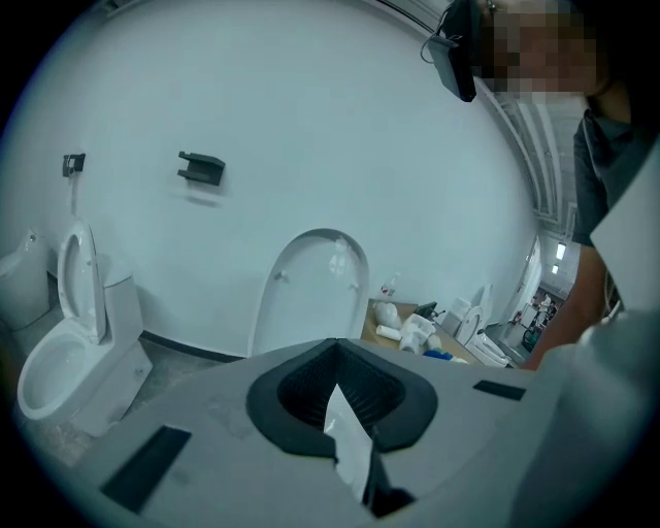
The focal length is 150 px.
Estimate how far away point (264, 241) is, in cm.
63.1
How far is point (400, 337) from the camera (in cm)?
56.7
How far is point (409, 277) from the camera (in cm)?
89.0
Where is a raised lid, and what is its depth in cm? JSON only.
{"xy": [309, 294], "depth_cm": 49.7}
